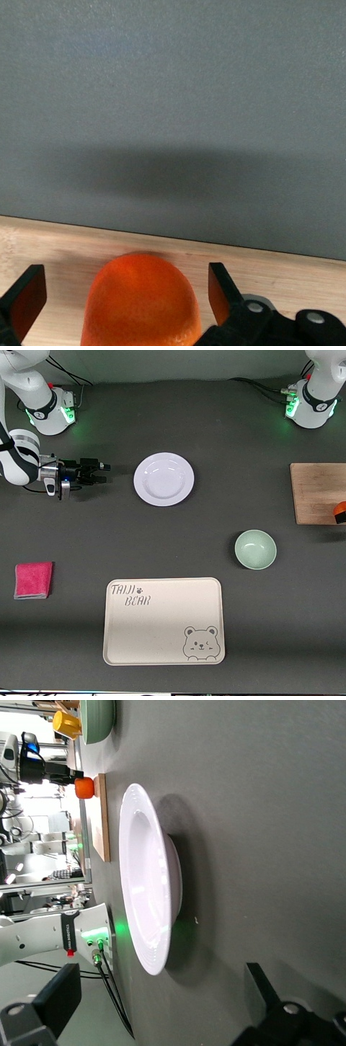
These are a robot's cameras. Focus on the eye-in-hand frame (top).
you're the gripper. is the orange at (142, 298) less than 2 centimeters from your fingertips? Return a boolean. False
